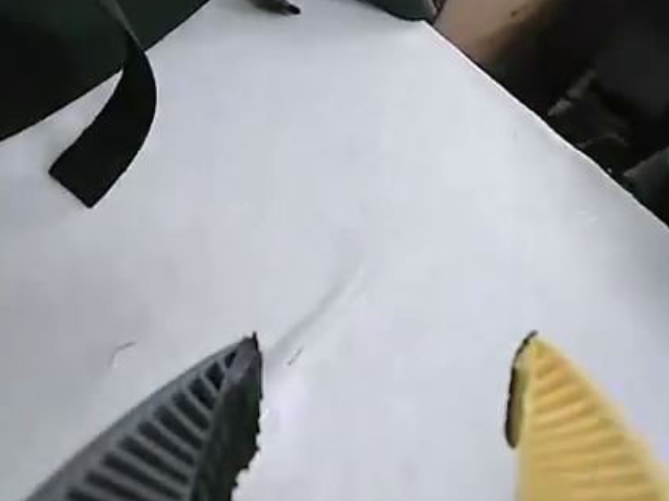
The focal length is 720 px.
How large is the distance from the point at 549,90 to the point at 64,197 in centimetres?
146.1

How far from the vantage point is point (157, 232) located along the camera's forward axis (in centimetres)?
30.0

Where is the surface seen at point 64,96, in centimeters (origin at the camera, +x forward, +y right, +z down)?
(31.2, -11.9, -6.8)

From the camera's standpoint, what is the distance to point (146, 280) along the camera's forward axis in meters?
0.283

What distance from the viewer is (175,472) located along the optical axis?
94mm

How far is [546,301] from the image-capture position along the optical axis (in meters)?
0.370

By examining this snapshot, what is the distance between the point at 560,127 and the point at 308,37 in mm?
1310

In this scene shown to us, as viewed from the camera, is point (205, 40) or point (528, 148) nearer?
point (205, 40)

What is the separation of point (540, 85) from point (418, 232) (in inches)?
52.05

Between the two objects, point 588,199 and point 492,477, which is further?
point 588,199

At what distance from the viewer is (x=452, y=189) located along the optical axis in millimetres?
394

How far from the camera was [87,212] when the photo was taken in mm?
291

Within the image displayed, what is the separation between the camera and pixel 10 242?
27.0cm

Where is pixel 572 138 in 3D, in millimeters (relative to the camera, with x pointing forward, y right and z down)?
(1611, 530, -250)

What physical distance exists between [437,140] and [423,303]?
122mm

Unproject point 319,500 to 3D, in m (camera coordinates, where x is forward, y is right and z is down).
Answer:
(0.260, -0.005, 0.087)

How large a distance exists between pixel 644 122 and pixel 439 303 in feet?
4.456

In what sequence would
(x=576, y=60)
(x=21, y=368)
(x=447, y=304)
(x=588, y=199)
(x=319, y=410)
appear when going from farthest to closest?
(x=576, y=60) > (x=588, y=199) > (x=447, y=304) > (x=319, y=410) > (x=21, y=368)

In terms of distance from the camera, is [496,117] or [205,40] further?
[496,117]

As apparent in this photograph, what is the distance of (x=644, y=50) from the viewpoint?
1.467 m

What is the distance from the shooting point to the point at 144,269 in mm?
286

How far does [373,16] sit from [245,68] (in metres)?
0.127

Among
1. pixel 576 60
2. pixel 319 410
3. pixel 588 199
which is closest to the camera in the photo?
pixel 319 410
